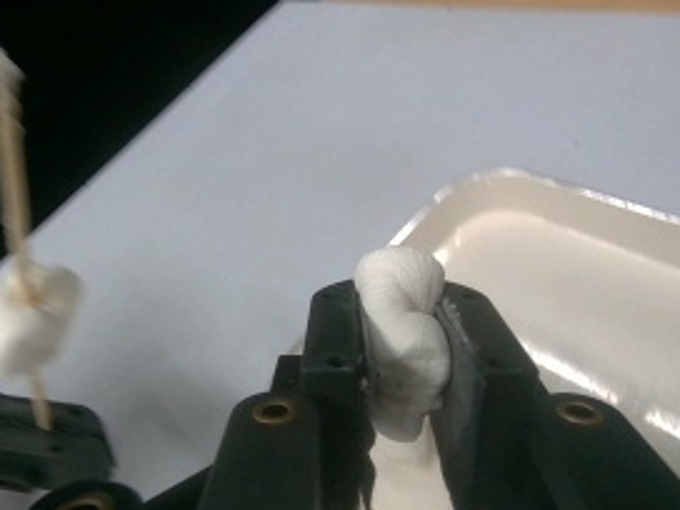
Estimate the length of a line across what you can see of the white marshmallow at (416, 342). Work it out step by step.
Actual size ~ 1.2 cm
Edge pixels: (372, 346), (445, 341)
Size in the image = sqrt((445 - 372)**2 + (346 - 341)**2) = 73 px
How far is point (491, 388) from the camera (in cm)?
7.5
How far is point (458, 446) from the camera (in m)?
0.085
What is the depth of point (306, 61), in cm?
41.3
